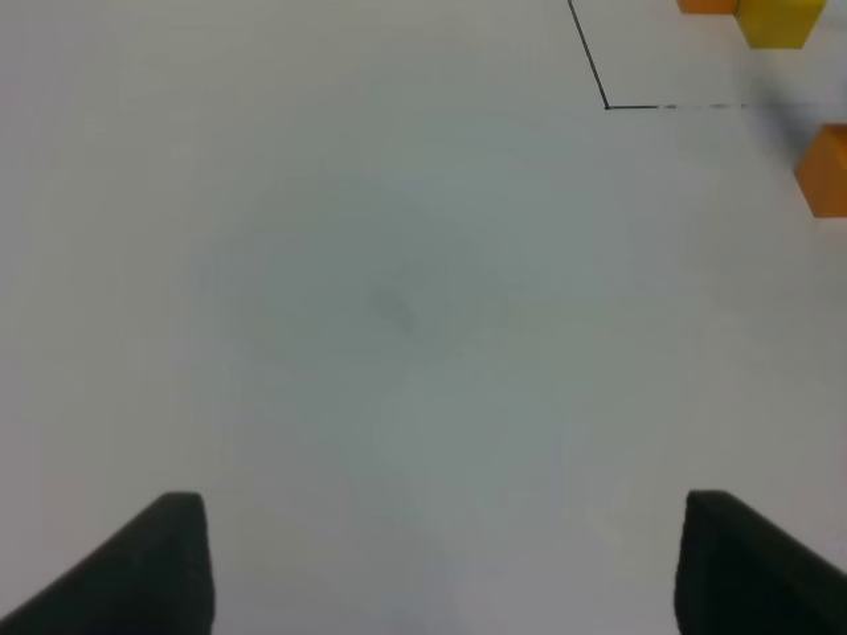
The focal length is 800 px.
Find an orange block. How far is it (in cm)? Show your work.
Position in the image: (823, 167)
Edges: (821, 126), (821, 217)
Size in pixels = 217 − 126 = 91 px
True size ≈ 5.2 cm
Distance = focal length × true size / size in pixels = 800 × 5.2 / 91 = 45.7 cm
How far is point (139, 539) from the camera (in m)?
0.104
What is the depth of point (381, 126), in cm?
48.6
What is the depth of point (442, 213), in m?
0.450
